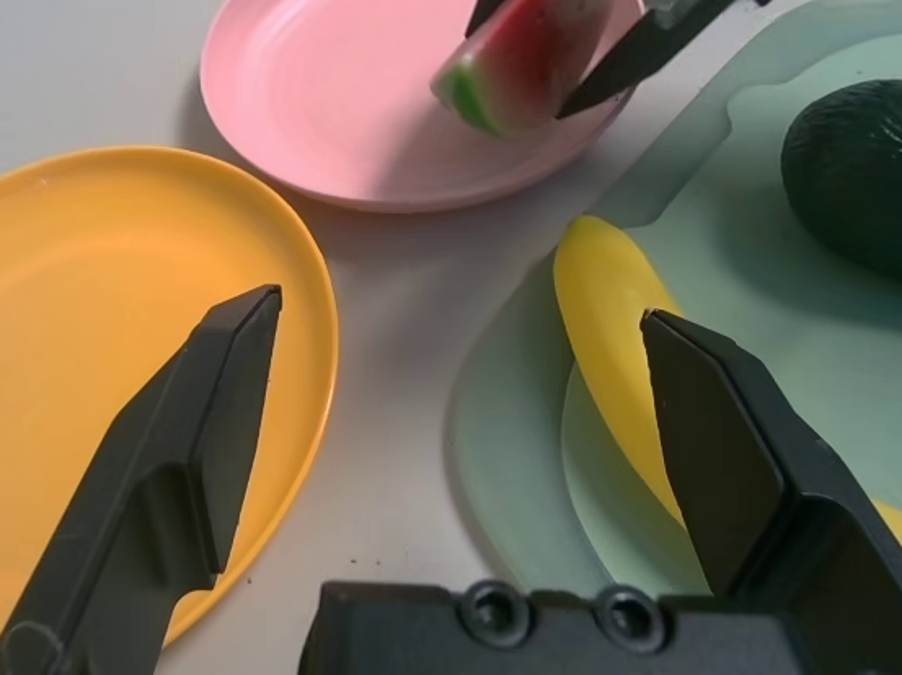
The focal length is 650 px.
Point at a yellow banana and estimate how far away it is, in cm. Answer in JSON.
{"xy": [607, 284], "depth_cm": 19.3}
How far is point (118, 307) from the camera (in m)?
0.257
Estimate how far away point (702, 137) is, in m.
0.266
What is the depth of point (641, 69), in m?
0.226
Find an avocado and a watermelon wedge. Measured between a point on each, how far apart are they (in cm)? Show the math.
Avocado: at (857, 149), depth ≈ 20.5 cm
Watermelon wedge: at (512, 75), depth ≈ 22.1 cm
Offset across the image ≈ 11.1 cm
Depth offset = 22.1 − 20.5 = 1.6 cm
Straight-line distance = √(offset across the image² + depth offset²) = √(11.1² + 1.6²) = 11.2 cm
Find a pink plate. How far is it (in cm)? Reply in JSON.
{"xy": [323, 51], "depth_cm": 31.6}
